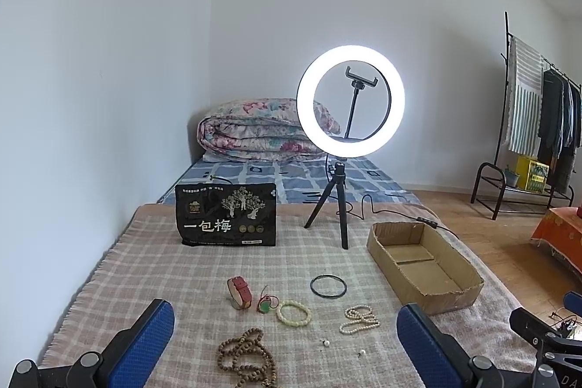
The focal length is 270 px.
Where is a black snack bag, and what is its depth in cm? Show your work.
Pixel: (212, 214)
Edge pixels: (176, 214), (275, 214)
Size in the image = 275 - 176 = 99 px
Real size: about 23.3 cm
Distance = focal length * real size / size in the image = 270 * 23.3 / 99 = 63.5 cm
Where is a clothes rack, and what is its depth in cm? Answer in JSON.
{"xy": [501, 186], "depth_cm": 154.1}
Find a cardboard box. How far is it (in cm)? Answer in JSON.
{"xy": [424, 269], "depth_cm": 54.7}
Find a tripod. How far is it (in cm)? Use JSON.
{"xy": [336, 182], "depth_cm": 63.9}
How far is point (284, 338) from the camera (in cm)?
39.8
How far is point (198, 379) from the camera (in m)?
0.322
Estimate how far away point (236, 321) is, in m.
0.424
